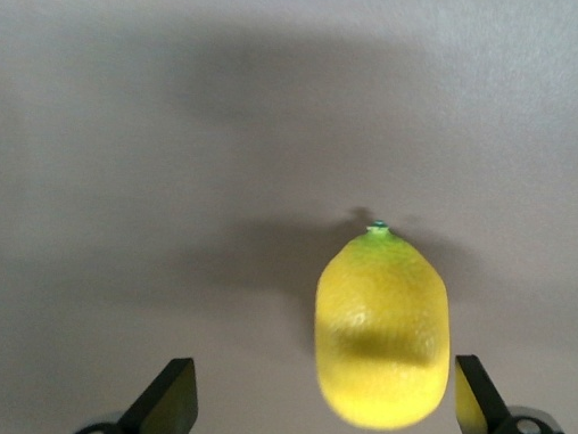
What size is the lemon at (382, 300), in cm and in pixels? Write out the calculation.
Real size ~ 8.3 cm
Opposite edges: (382, 222), (382, 428)
Apparent size = 428 - 222 = 206 px
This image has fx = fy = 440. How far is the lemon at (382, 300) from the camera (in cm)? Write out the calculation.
Distance = focal length * real size / apparent size = 440 * 8.3 / 206 = 17.7 cm
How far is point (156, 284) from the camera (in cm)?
22.6
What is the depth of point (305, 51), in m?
0.19
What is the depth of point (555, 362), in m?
0.23
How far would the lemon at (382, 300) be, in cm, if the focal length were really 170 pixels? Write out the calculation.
Distance = focal length * real size / apparent size = 170 * 8.3 / 206 = 6.8 cm
